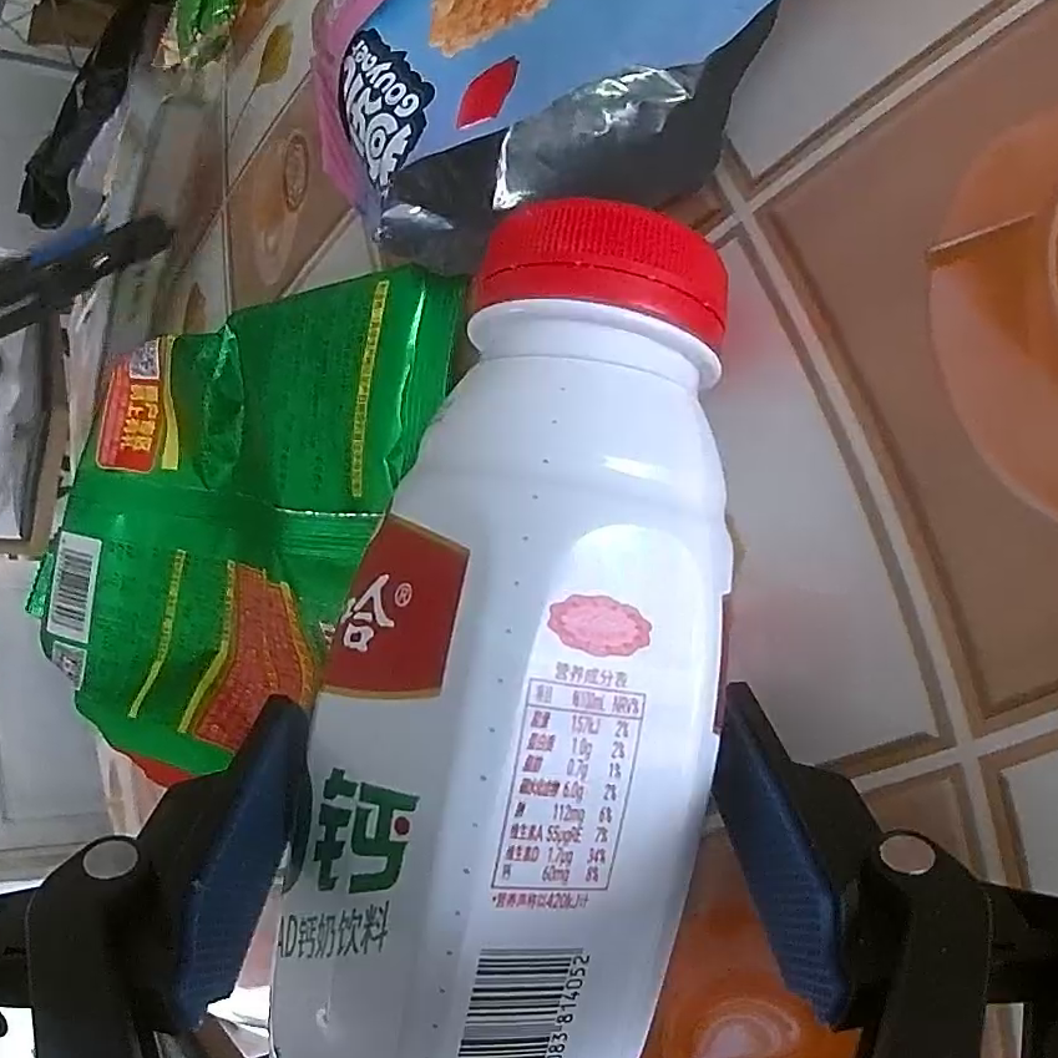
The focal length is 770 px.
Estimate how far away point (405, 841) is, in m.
0.086
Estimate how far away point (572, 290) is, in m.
0.103
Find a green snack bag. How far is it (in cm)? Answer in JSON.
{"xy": [237, 506], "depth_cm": 24.9}
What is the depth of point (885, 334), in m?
0.105
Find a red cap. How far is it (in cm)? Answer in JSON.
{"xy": [603, 268], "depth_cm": 10.3}
